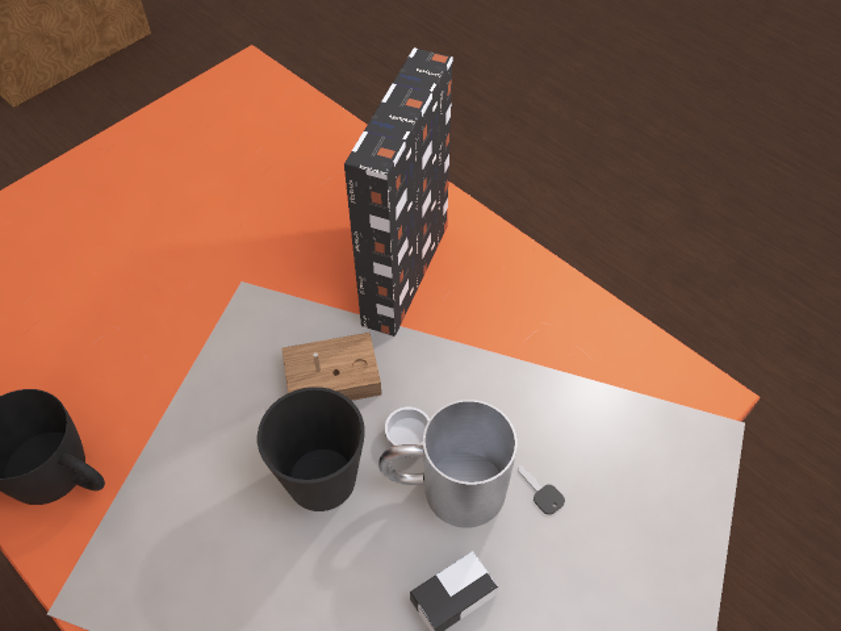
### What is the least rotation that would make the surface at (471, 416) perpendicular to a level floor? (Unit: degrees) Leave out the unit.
1

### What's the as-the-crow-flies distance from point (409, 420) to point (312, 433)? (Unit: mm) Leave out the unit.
93

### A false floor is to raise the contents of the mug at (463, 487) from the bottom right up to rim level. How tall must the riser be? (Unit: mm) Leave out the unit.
91

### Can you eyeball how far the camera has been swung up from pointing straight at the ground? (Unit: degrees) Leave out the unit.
35

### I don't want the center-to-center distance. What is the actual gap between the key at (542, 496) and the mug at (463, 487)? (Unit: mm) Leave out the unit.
15

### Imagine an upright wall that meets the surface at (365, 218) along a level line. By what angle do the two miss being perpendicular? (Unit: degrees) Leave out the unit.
90

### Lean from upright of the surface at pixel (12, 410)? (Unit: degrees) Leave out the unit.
4

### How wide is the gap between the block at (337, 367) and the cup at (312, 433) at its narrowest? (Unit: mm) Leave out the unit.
39

